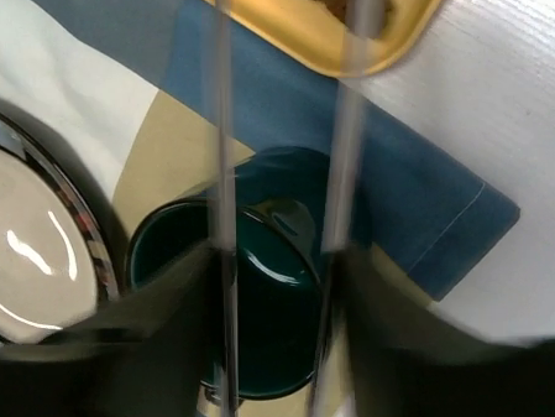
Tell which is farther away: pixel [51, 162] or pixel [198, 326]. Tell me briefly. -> Of the pair pixel [51, 162] and pixel [198, 326], the one farther out is pixel [51, 162].
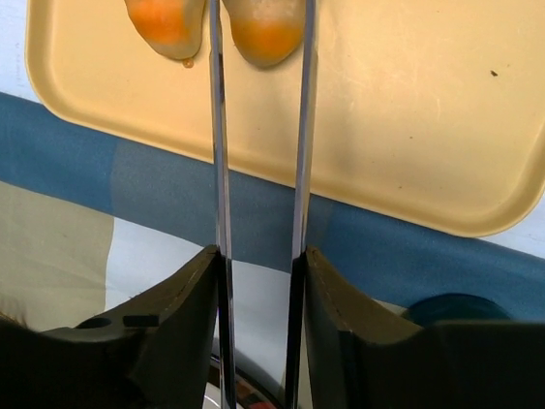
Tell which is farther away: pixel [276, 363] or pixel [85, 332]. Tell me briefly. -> Of the pair pixel [276, 363] and pixel [85, 332], the one farther out is pixel [276, 363].
